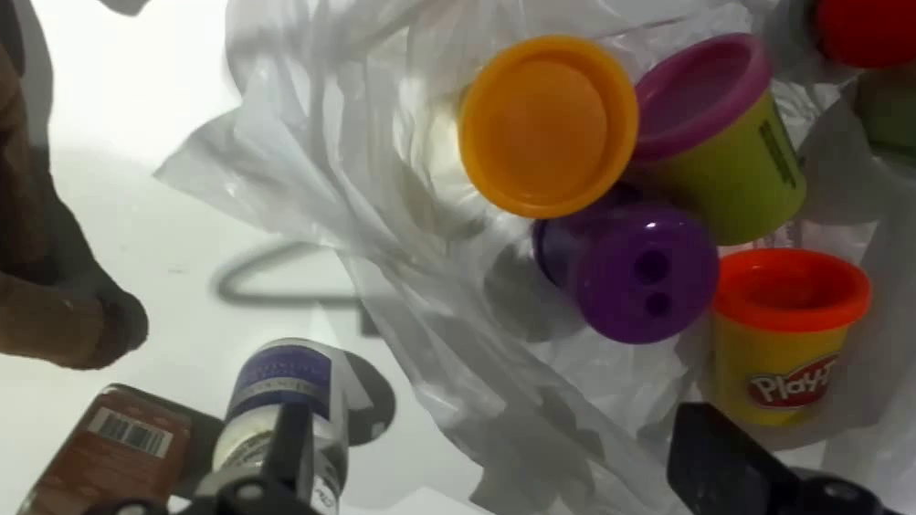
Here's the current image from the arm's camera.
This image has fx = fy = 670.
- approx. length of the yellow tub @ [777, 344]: 67 millimeters
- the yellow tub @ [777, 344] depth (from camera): 232 millimeters
